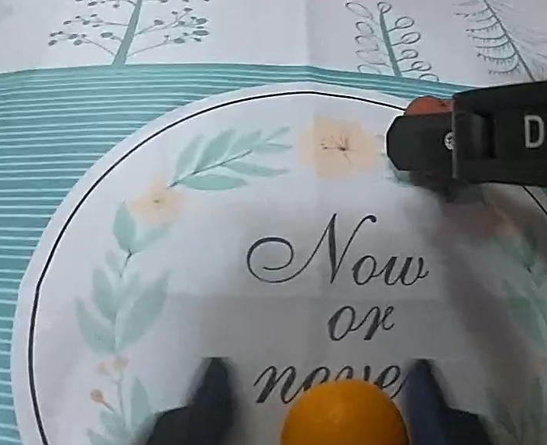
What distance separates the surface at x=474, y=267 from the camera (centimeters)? 15 cm
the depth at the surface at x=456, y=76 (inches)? 8 in
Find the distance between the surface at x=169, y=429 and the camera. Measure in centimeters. 9 cm
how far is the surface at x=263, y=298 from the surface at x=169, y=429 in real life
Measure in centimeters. 6 cm
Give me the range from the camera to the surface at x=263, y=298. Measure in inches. 6 in
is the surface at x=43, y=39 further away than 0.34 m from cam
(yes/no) no
